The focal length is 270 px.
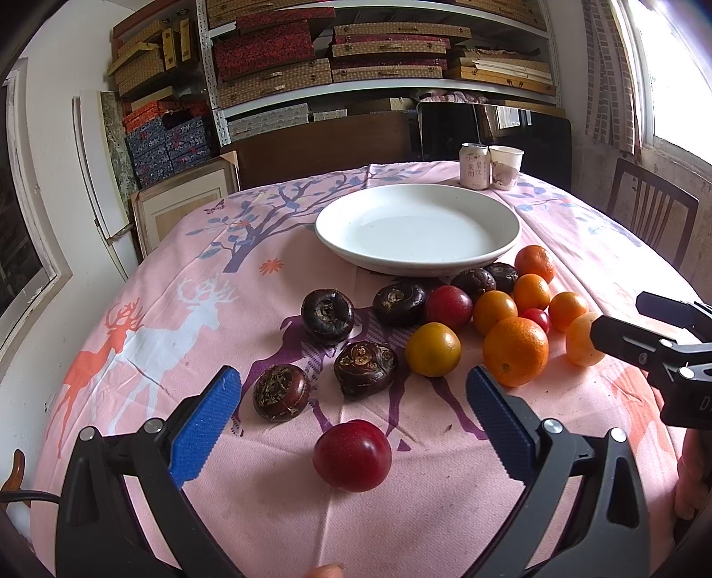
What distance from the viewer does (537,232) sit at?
31.9 centimetres

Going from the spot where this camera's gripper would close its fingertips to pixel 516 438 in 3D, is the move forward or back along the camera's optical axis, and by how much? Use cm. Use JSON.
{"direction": "back", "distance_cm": 6.7}

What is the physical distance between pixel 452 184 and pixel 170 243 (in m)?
0.586

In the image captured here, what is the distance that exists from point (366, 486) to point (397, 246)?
0.867ft

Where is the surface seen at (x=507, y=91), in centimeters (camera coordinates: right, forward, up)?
(81.9, 98.1, 106.7)

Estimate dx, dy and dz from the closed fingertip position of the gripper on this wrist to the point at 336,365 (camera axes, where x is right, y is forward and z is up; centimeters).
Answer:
(-1.1, 5.0, -1.5)

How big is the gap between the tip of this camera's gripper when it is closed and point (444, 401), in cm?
7.8

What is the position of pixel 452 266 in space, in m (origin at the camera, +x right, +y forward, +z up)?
(0.086, 0.224, 0.022)

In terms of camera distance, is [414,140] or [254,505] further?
[414,140]

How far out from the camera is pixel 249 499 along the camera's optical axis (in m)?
0.119

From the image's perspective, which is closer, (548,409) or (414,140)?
(548,409)

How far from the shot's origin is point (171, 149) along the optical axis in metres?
1.071

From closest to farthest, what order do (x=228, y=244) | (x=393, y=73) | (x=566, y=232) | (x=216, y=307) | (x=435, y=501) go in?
(x=435, y=501), (x=216, y=307), (x=566, y=232), (x=228, y=244), (x=393, y=73)

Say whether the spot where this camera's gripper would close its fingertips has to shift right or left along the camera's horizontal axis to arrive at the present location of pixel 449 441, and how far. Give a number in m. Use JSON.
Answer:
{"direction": "right", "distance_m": 0.058}

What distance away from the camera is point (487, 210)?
34.5cm

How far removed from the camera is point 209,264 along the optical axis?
1.175ft

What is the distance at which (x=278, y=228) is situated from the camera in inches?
16.59

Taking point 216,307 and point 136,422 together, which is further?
point 216,307

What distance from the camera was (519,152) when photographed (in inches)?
16.30

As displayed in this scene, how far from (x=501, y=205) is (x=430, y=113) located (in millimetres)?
958

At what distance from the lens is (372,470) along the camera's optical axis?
106mm

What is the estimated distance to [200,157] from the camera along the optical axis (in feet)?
3.708

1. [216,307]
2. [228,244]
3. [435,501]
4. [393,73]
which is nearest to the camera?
[435,501]

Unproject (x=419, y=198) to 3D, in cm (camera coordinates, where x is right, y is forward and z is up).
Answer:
(10.8, 41.6, 15.3)

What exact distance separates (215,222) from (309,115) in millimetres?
919

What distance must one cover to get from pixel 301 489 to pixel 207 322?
0.652 ft

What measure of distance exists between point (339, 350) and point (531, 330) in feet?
0.468
